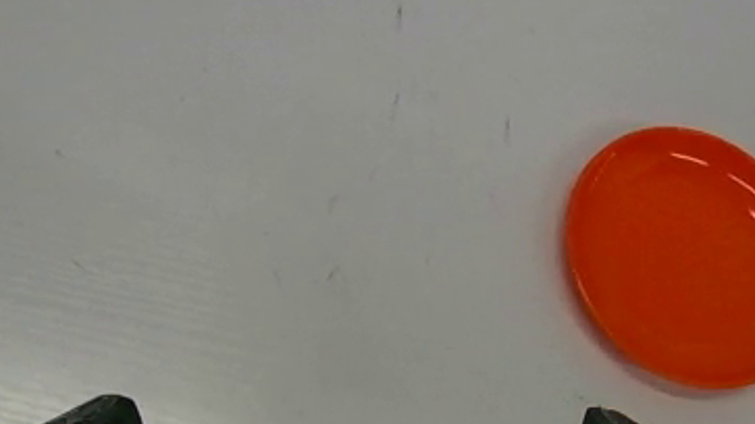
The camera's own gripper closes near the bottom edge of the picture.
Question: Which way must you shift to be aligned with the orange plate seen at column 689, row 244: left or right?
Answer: right

